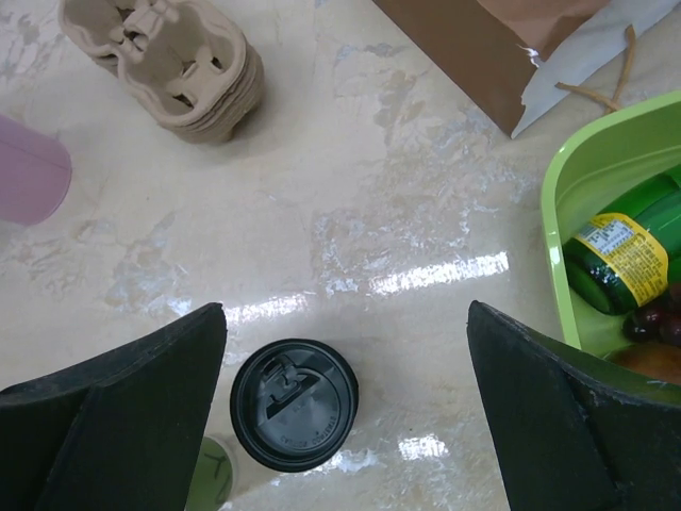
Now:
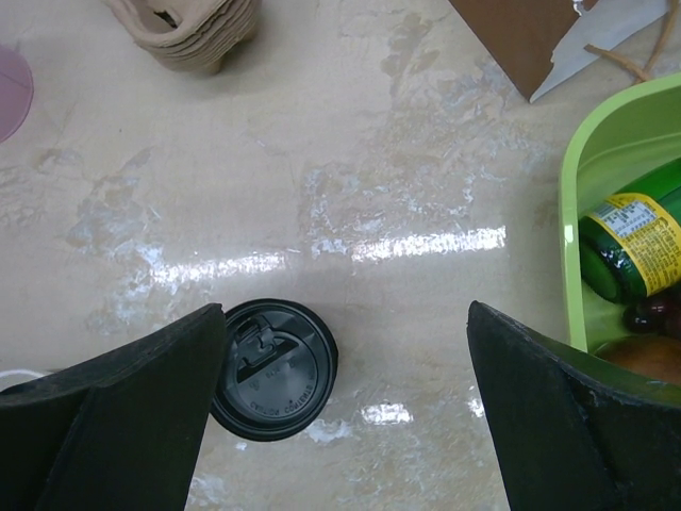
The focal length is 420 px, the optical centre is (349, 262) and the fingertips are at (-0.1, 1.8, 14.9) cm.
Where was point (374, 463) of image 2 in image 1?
[401, 489]
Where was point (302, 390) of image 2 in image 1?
[327, 421]
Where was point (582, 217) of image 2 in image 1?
[569, 239]
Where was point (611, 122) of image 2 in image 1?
[583, 152]
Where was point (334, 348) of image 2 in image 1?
[353, 380]
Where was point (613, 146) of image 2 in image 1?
[592, 170]
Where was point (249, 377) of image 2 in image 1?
[277, 413]
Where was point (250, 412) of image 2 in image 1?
[281, 446]
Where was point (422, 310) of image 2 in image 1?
[433, 337]
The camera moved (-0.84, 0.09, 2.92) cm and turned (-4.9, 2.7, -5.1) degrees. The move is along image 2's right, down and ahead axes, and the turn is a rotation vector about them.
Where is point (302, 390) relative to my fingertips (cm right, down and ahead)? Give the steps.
Same point in image 1: (327, 421)
Lens distortion: small, but the shift is too small to rely on once the turn is undone
Estimated depth ≈ 28.3 cm
Right of the camera = (x − centre x) × depth ÷ focal length = (302 − 349) × 28.3 ÷ 420 = -3.2 cm
Down from the camera = (y − centre y) × depth ÷ focal length = (390 − 262) × 28.3 ÷ 420 = 8.6 cm
Offset = (right, down, depth) − fingertips = (-3.2, 8.6, 28.3) − (-0.1, 1.8, 14.9) = (-3.1, 6.8, 13.4) cm
Between the fingers? no
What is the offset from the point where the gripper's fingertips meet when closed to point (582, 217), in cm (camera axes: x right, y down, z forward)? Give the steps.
Same point in image 1: (569, 239)
Lens distortion: small
Corrected for the turn = (569, 239) rotated by (4.9, -2.7, 5.1) degrees = (548, 222)
Parallax in x = 548 − 582 = -34 px
Pixels from centre = 548 − 349 = 199 px
Depth = (focal length × move right − pixels from centre × move ahead) ÷ parallax = (420 × (-0.84) − 199 × 2.92) ÷ (-34) = (-352.8 − 581.08) ÷ (-34) = -933.88 ÷ (-34) = 27.5 cm
Right of the camera ≈ 15.5 cm
Down from the camera ≈ -2.9 cm
Offset = (right, down, depth) − fingertips = (15.5, -2.9, 27.5) − (-0.1, 1.8, 14.9) = (15.6, -4.7, 12.6) cm
Between the fingers? no
